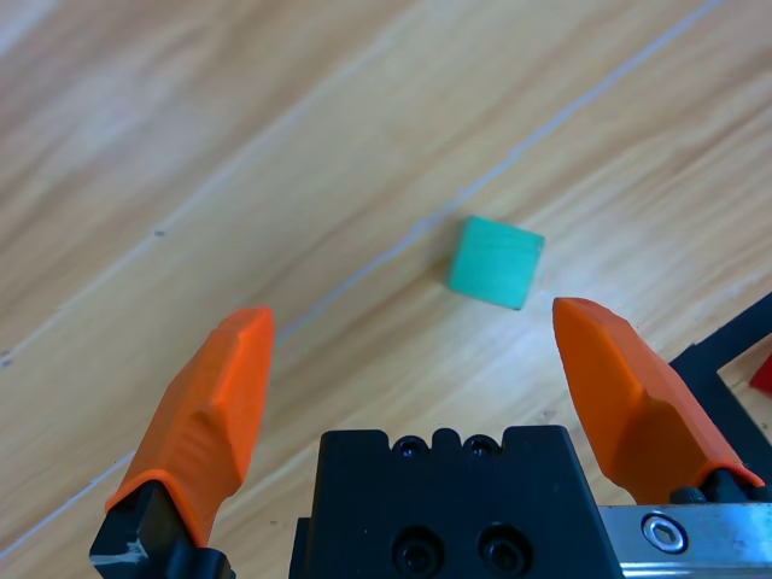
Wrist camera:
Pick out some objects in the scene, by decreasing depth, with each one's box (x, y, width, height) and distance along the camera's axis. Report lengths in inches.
black square frame: [671, 293, 101, 191]; 11.0 in
red block: [750, 356, 22, 38]; 10.9 in
green cube: [449, 217, 96, 93]; 9.6 in

